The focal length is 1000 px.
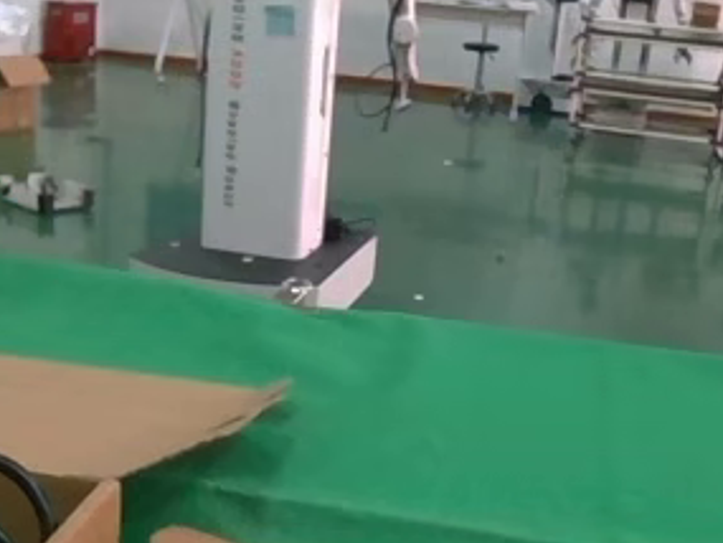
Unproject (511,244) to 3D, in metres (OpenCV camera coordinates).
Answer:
(0.612, -0.108, 4.034)

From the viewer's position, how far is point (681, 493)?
0.564m

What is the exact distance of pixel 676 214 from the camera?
4642 millimetres

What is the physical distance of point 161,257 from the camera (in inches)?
105.59

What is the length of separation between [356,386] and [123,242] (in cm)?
318.8

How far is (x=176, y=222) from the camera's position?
3.982 metres

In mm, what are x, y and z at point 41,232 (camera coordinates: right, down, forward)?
(-1187, -146, 3795)

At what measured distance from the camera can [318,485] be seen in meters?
0.546

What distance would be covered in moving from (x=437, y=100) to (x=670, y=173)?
74.56 inches

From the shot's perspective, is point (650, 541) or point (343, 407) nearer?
point (650, 541)

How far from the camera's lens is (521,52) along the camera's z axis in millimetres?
6511

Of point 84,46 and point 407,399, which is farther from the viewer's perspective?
point 84,46

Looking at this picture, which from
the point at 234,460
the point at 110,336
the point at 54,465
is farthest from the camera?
the point at 110,336

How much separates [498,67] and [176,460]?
20.693ft

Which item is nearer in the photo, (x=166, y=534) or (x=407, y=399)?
(x=166, y=534)

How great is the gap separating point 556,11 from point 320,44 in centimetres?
407.6

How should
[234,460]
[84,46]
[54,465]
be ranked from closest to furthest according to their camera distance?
[54,465] → [234,460] → [84,46]

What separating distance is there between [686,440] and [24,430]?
0.398 m

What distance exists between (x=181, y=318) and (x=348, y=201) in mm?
3736

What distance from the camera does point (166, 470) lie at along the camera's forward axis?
0.536 meters

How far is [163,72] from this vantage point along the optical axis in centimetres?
701.1

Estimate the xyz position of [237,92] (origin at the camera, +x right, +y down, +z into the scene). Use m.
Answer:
(-0.314, -0.457, 2.577)

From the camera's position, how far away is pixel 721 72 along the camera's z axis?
19.321ft
